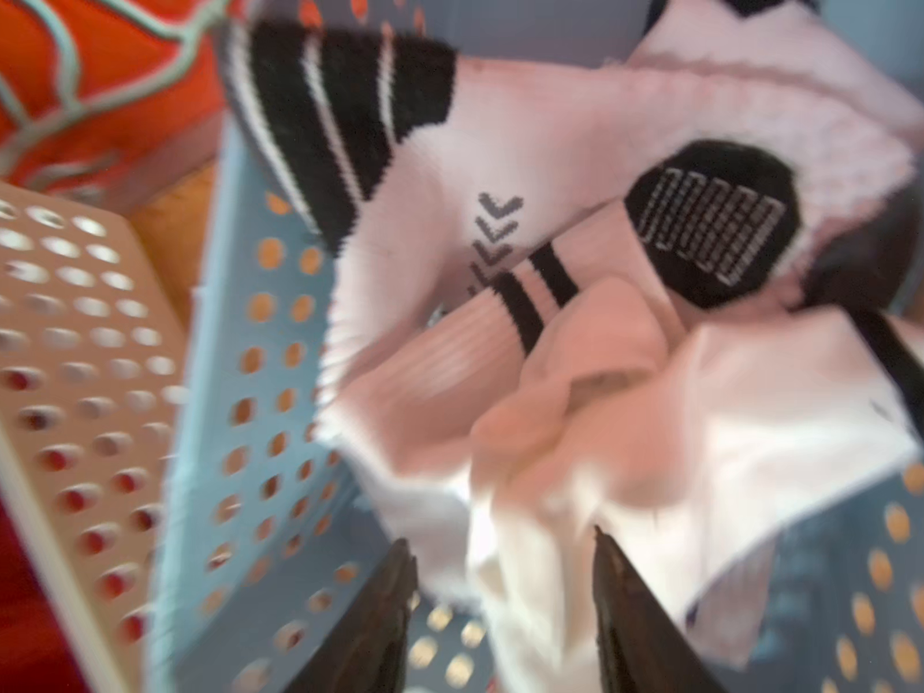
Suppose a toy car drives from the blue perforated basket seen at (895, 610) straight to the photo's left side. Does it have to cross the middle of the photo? Yes.
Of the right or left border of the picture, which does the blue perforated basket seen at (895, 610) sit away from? Left.
